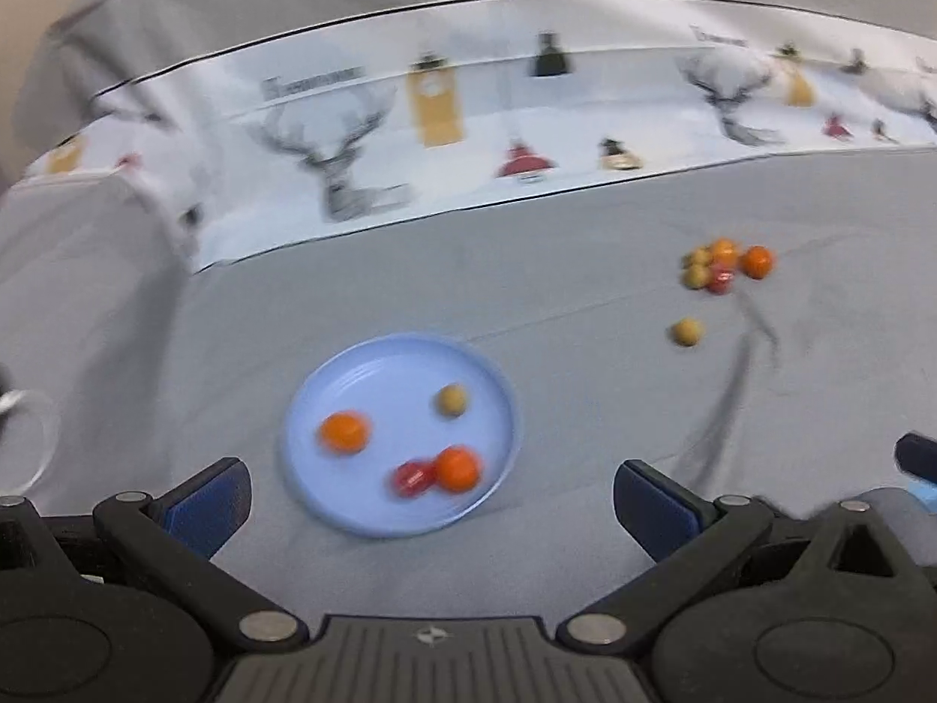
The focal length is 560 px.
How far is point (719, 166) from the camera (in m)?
0.714
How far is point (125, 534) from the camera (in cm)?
7.8
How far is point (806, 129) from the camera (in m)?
0.764
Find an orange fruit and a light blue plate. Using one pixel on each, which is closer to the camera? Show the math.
Orange fruit: at (458, 470), depth: about 42.7 cm
Light blue plate: at (387, 378), depth: about 51.6 cm
Comparison: 42.7 < 51.6
Answer: orange fruit
